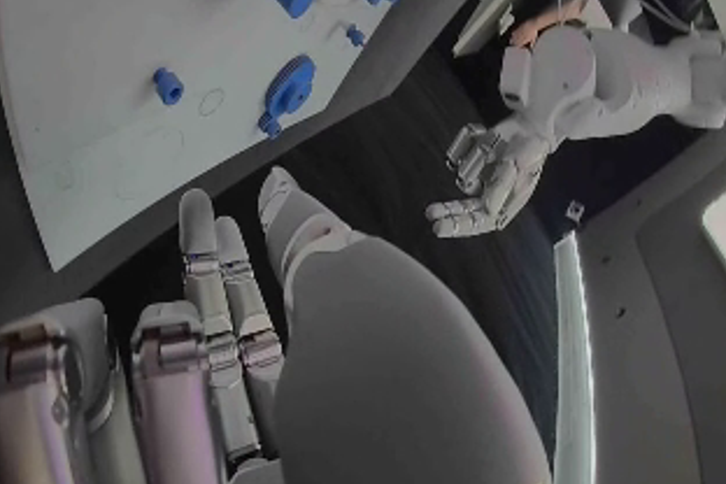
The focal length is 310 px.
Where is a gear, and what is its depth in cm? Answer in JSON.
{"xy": [289, 84], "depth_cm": 27.4}
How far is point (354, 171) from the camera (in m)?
1.098
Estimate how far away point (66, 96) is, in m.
0.098
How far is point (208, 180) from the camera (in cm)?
31.9
